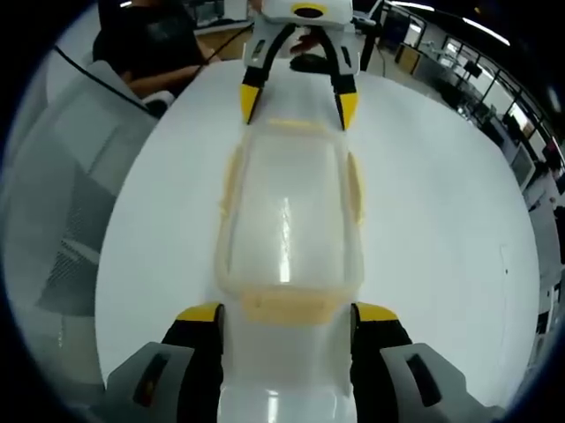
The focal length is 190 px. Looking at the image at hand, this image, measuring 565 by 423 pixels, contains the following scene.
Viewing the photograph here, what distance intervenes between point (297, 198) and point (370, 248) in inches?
3.01

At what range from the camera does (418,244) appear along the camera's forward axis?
149mm

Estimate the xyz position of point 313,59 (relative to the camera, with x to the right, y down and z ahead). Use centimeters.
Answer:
(5.8, -32.0, 27.5)

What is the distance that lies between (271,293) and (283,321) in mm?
22

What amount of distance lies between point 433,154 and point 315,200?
0.755 feet

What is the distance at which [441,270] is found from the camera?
138 millimetres

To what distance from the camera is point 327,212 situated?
157 millimetres

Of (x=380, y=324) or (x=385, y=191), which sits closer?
(x=380, y=324)

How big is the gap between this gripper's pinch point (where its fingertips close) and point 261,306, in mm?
30

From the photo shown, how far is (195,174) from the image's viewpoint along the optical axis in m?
0.17

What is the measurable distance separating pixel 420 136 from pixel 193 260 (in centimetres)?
35.7

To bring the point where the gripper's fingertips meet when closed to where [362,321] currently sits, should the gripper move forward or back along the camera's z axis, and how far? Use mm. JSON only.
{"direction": "back", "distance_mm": 47}

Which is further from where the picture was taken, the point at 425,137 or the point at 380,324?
the point at 425,137

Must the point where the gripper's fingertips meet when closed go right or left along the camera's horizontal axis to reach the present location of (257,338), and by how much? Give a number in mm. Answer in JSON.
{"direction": "left", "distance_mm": 31}

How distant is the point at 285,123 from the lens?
0.20m

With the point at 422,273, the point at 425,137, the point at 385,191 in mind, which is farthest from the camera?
the point at 425,137

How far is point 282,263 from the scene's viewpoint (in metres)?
0.14

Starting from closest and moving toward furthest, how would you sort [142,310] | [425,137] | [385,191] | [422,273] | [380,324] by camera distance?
[380,324] → [142,310] → [422,273] → [385,191] → [425,137]

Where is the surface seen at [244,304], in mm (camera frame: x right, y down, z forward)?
(-30, 64, 122)

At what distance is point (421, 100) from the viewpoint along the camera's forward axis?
316 mm

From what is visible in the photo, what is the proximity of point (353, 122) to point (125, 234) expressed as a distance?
11.89 inches

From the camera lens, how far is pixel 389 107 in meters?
0.26

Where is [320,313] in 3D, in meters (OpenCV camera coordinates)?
(0.025, 0.071, 0.122)

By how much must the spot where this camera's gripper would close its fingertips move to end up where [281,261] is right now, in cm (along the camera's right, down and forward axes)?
(-1.4, -2.2, 1.0)

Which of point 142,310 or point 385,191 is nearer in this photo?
point 142,310

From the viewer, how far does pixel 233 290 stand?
12.6 cm

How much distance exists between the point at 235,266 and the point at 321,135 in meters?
0.17
